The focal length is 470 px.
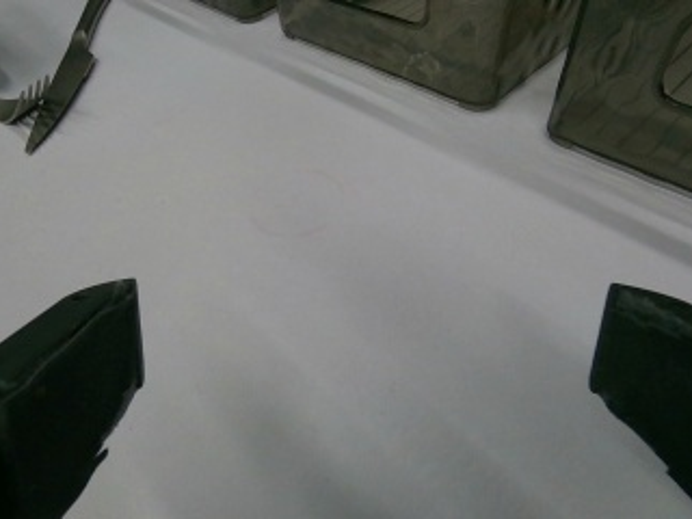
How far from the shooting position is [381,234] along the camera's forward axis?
17.9cm

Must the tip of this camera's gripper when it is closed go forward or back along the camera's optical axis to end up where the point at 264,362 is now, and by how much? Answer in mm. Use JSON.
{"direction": "forward", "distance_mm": 37}

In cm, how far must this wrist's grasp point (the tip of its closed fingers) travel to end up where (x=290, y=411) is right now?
5.0

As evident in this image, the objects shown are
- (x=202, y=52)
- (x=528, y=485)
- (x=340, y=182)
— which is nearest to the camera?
(x=528, y=485)

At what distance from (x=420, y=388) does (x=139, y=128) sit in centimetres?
19.7

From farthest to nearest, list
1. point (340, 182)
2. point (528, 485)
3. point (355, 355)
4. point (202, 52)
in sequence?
1. point (202, 52)
2. point (340, 182)
3. point (355, 355)
4. point (528, 485)

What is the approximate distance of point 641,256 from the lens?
0.16 m

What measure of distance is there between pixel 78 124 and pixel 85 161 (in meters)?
0.04

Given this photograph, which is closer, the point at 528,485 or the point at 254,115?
the point at 528,485

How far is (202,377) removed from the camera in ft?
0.49

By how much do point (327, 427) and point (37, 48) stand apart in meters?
0.34

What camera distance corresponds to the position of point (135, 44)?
1.002 ft

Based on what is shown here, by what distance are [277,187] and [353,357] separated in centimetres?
8.8

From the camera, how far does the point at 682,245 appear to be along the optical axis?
164 millimetres

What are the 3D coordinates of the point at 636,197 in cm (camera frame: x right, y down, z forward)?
(10.7, -2.3, 17.9)

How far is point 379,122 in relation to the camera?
0.22 m

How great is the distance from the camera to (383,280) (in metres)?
0.17

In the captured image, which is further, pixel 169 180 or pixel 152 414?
pixel 169 180

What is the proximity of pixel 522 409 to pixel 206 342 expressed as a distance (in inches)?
3.92

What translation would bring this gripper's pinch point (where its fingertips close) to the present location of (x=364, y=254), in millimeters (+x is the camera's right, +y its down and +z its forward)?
(5, -9, 62)

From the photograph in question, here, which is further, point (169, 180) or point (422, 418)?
point (169, 180)

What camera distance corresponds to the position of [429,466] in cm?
12.6

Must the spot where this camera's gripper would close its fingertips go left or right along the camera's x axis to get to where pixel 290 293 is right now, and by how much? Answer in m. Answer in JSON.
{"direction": "left", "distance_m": 0.022}

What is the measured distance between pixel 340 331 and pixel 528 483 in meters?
0.07

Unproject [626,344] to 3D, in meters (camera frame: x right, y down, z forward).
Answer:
(0.048, 0.015, 0.083)

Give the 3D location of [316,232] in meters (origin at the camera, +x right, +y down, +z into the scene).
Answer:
(-0.012, -0.011, 0.183)

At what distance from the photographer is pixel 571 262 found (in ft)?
0.54
